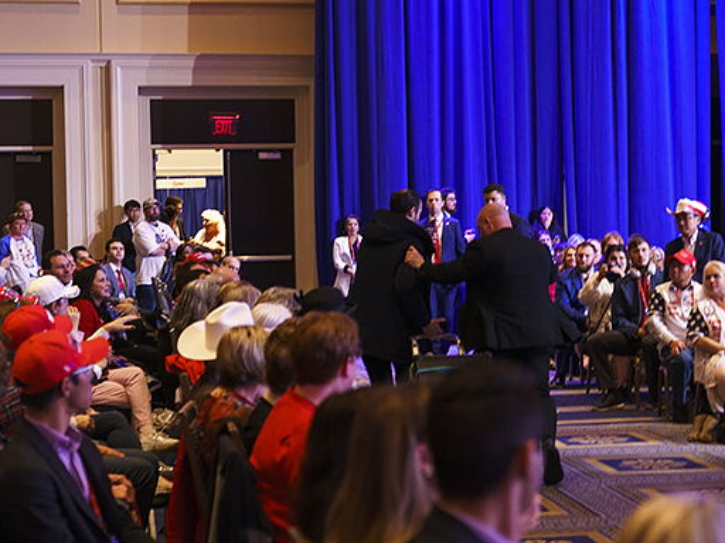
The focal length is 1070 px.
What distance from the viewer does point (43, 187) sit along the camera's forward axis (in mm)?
14218

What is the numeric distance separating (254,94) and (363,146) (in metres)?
1.62

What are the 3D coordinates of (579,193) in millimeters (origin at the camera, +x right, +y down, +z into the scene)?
(2899, -1050, 14181)

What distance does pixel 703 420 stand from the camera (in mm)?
7102

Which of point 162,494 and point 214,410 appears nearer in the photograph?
point 214,410

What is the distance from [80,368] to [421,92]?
11.4m

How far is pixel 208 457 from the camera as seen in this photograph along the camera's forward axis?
331cm

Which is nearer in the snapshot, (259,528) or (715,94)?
(259,528)

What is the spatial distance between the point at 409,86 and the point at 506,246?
8.39 metres

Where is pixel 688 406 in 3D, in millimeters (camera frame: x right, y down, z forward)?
(2462, 1021, 7944)

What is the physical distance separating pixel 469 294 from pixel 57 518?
3744 millimetres

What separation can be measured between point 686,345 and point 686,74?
7.65m

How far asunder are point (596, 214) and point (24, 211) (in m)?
7.05

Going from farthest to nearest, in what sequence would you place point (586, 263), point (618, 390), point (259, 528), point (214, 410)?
point (586, 263) → point (618, 390) → point (214, 410) → point (259, 528)

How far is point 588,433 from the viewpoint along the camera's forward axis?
24.8ft

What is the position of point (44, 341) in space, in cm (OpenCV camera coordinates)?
(-83, 18, 288)

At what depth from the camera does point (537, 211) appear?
46.0 ft

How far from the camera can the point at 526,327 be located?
592 cm

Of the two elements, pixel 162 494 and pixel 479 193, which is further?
pixel 479 193

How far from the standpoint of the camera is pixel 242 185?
1452 cm

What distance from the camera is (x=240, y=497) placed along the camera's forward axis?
2.79 m

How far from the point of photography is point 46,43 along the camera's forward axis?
13909 millimetres

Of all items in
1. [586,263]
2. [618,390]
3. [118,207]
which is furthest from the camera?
[118,207]
